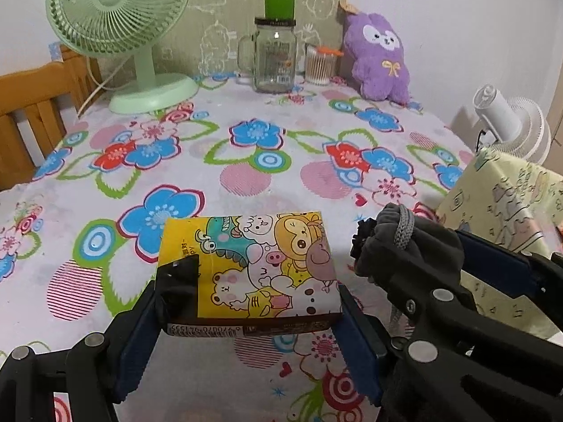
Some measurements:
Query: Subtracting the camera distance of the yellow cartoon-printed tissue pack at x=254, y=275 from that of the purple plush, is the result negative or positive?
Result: positive
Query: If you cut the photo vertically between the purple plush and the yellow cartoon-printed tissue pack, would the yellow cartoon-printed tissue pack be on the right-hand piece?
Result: no
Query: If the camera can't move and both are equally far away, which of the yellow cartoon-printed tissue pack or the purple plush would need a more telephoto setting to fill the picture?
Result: the yellow cartoon-printed tissue pack
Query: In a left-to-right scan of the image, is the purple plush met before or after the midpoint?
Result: after
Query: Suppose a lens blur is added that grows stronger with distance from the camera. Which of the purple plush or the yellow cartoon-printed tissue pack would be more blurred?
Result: the purple plush
